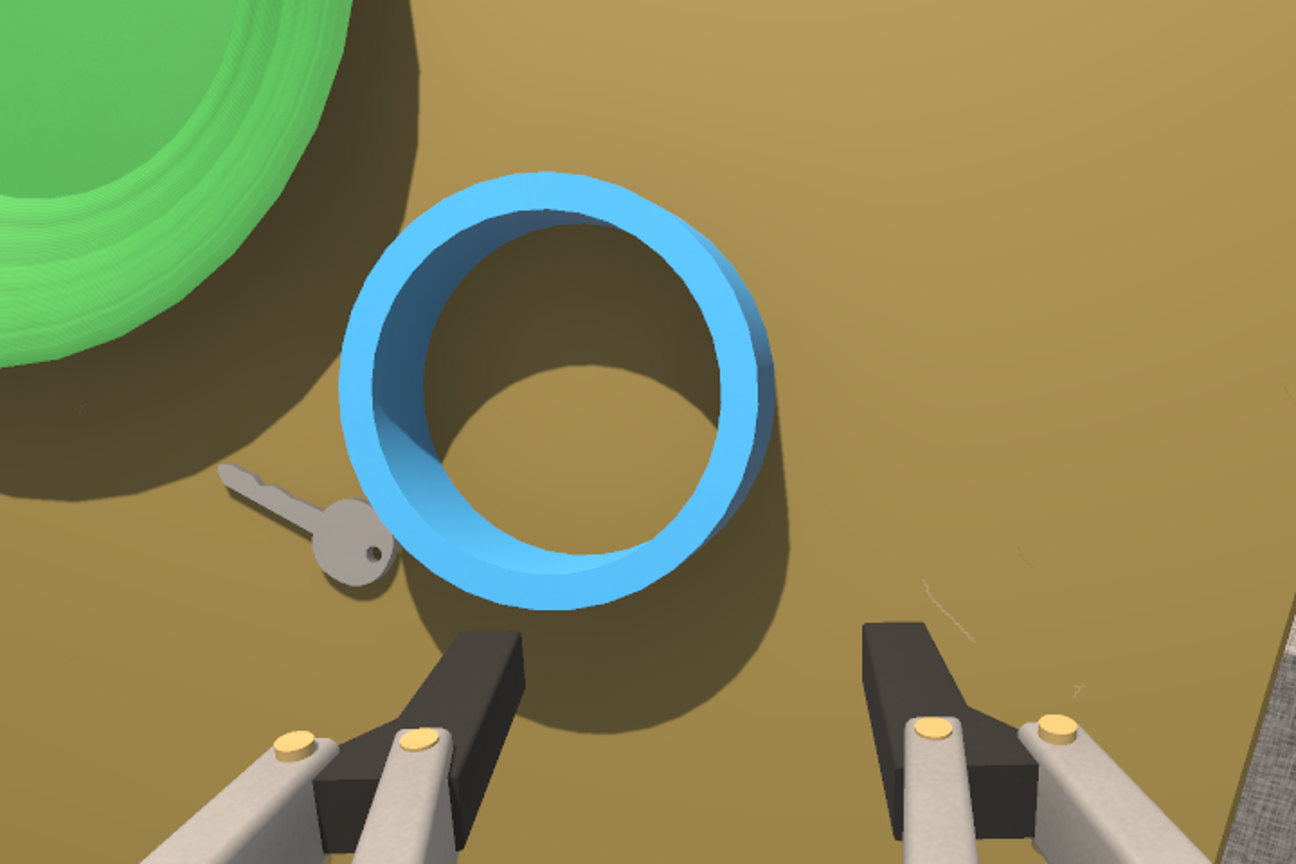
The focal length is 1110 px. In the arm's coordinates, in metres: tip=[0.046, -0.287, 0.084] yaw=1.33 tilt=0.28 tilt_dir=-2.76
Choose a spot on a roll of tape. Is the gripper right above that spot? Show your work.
Roll of tape: pixel (398, 400)
Spot straight below the gripper: (770, 563)
Gap right in the image: about -0.083 m
Gap up in the image: about 0.038 m
Image right, in the arm's axes = (cos(yaw), sin(yaw)) = (cos(1.33), sin(1.33)) = (0.238, 0.971)
Image up, in the arm's axes = (-sin(yaw), cos(yaw)) = (-0.971, 0.238)
Move = gap right * image right + gap up * image up = -0.083 * (0.238, 0.971) + 0.038 * (-0.971, 0.238) = (-0.057, -0.072) m
New position = tip + move = (0.046, -0.287) + (-0.057, -0.072) = (-0.011, -0.359) m
Distance to move = sqrt((-0.057)^2 + (-0.072)^2) = 0.092 m
Lined up (within 0.02 m)? 0.092 >= 0.02, so no
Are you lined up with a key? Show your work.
Key: pixel (330, 528)
Spot straight below the gripper: (770, 563)
Gap right in the image: about -0.105 m
Gap up in the image: about 0.008 m
Image right, in the arm's axes = (cos(yaw), sin(yaw)) = (cos(1.33), sin(1.33)) = (0.238, 0.971)
Image up, in the arm's axes = (-sin(yaw), cos(yaw)) = (-0.971, 0.238)
Move = gap right * image right + gap up * image up = -0.105 * (0.238, 0.971) + 0.008 * (-0.971, 0.238) = (-0.033, -0.100) m
New position = tip + move = (0.046, -0.287) + (-0.033, -0.100) = (0.013, -0.387) m
Distance to move = sqrt((-0.033)^2 + (-0.100)^2) = 0.105 m
Lined up (within 0.02 m)? 0.105 >= 0.02, so no
